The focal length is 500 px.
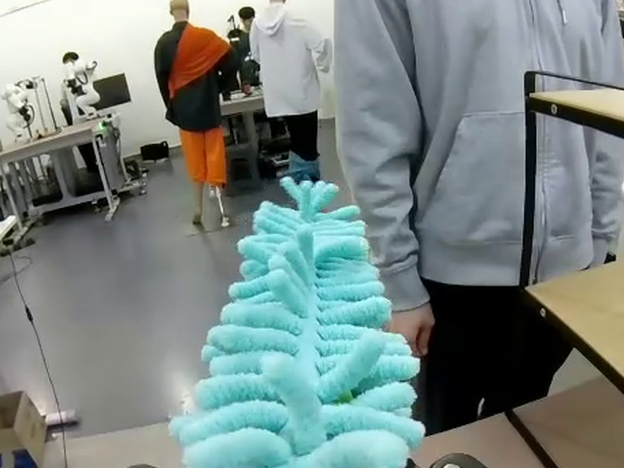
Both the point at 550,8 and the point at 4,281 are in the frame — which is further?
the point at 4,281

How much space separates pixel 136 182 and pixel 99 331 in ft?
9.809

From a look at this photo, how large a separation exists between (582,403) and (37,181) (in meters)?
5.661

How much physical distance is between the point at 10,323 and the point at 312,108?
2.431 meters

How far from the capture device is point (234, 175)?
15.716ft

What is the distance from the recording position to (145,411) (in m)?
1.879

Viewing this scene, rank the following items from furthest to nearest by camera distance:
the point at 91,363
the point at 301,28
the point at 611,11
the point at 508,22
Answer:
the point at 301,28, the point at 91,363, the point at 611,11, the point at 508,22

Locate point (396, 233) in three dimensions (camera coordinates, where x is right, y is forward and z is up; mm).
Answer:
(119, 691, 2)

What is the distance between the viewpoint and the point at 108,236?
154.61 inches

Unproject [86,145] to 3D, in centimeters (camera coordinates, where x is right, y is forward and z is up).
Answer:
(-246.1, 503.2, 100.7)

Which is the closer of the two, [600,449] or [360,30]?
[600,449]

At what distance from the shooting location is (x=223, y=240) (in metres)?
3.458

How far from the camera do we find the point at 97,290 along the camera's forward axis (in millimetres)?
2993

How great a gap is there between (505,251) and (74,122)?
16.799 ft

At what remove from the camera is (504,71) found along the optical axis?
0.588 m

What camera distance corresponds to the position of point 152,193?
486.9 cm

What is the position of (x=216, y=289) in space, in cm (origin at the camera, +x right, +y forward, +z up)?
(-54.7, 281.4, -31.9)

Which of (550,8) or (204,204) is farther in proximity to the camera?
(204,204)

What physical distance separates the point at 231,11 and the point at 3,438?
226.18 inches

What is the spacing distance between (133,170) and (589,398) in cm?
578.8

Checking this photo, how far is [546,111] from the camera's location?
0.354m

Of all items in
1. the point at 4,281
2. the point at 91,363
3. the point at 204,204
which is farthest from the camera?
the point at 204,204

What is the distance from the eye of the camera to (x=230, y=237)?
3.511 metres
